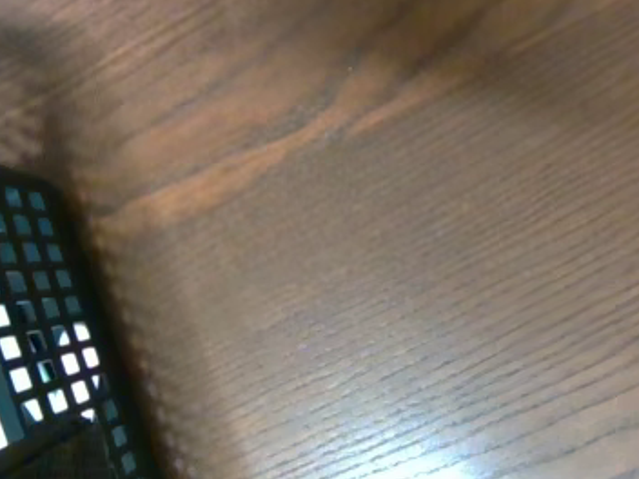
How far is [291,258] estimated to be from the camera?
0.871ft

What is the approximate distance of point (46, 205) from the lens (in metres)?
0.279

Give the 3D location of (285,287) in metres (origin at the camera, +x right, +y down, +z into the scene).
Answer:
(-0.014, 0.022, 0.266)

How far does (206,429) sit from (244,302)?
62mm

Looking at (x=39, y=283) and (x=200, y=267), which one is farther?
(x=200, y=267)

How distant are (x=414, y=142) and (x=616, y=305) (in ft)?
0.355

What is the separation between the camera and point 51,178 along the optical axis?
29.5cm

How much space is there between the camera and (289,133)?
265 mm

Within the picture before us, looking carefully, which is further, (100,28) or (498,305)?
(100,28)

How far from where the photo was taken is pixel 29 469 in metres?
0.082

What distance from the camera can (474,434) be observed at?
245 millimetres

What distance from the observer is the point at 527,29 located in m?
0.240

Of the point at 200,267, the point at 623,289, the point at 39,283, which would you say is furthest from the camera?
the point at 200,267

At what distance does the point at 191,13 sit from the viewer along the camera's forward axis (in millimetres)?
277

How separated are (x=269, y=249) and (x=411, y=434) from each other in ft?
0.337

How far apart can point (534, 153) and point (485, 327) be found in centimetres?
7.6

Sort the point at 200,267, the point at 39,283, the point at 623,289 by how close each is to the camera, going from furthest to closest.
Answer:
the point at 200,267
the point at 39,283
the point at 623,289

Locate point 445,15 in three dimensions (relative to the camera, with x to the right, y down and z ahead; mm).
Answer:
(54, -95, 248)

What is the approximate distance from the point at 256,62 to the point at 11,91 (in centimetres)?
12.4

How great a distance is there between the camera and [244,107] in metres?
0.271

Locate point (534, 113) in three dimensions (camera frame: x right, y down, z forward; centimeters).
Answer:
(9.0, -5.3, 23.9)

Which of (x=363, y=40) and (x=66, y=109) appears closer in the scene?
(x=363, y=40)

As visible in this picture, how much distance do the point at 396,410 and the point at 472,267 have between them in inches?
2.79
